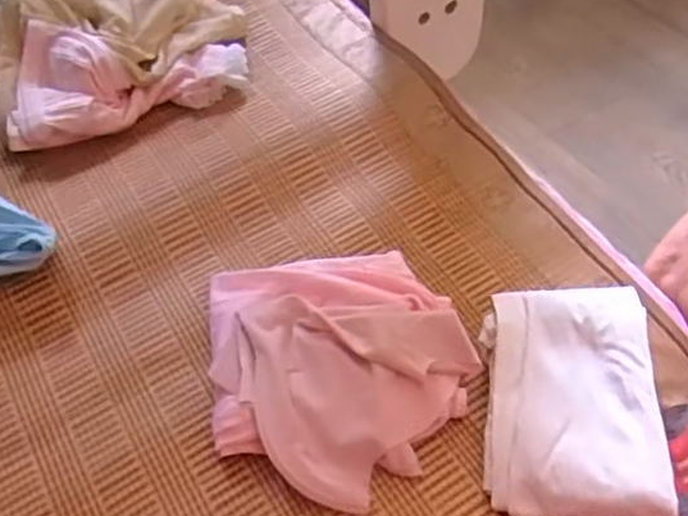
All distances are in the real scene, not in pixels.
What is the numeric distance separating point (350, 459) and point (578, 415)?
14.3cm

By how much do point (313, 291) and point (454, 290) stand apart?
0.11 meters

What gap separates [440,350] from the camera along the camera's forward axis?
1.634ft

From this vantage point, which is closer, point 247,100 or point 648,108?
point 247,100

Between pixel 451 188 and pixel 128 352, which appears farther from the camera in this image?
pixel 451 188

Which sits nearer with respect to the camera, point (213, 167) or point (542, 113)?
point (213, 167)

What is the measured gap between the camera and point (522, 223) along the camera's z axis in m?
0.60

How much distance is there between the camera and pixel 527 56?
1440mm

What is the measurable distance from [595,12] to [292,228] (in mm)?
1174

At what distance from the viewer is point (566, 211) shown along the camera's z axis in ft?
1.99

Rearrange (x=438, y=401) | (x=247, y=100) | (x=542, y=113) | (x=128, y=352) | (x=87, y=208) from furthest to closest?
(x=542, y=113) > (x=247, y=100) > (x=87, y=208) > (x=128, y=352) > (x=438, y=401)

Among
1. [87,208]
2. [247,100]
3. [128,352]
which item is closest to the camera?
[128,352]

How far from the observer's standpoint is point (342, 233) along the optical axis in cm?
59.7

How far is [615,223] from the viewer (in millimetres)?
1161

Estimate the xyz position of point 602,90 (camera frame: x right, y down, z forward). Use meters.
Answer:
(0.472, -0.306, 1.389)

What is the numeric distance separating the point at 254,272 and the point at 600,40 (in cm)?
115.0

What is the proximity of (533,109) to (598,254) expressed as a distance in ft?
2.69

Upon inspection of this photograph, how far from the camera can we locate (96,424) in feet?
1.69

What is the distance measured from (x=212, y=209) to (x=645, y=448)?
13.95 inches

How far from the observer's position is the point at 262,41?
0.73 m

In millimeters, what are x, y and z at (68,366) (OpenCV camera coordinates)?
(-190, 75, 541)

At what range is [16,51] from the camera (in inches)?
26.62

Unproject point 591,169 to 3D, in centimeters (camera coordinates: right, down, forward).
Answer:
(40.3, -14.4, 124.6)
